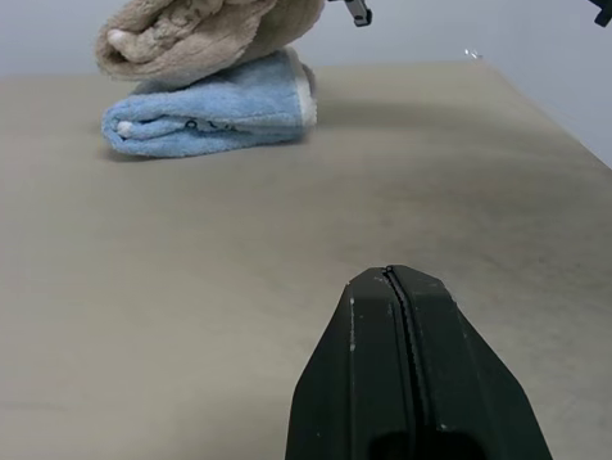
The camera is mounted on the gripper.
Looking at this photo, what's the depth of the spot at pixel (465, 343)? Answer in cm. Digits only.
6.8
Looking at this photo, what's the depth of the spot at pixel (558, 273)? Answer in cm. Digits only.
21.9
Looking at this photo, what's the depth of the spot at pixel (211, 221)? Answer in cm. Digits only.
27.7
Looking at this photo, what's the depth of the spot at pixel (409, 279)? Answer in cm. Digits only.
8.3
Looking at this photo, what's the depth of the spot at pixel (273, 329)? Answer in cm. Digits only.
19.8
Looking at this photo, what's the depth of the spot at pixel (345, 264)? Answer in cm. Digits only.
23.3
